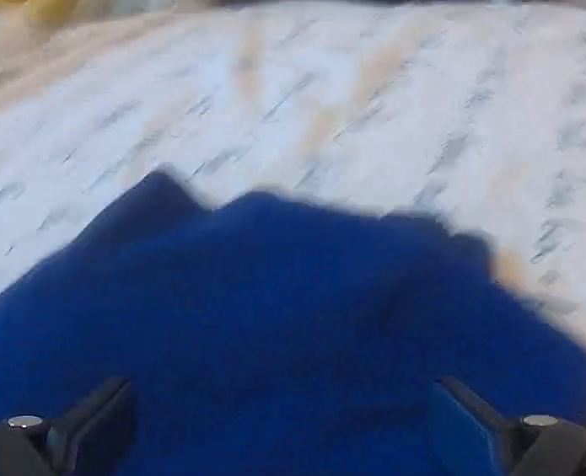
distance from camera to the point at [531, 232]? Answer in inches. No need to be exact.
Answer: Approximately 11in
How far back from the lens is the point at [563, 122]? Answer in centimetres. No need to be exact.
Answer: Approximately 36cm
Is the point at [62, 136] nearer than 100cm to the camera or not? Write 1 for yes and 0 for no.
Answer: 1
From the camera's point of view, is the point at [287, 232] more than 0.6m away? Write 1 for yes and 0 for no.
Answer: 0
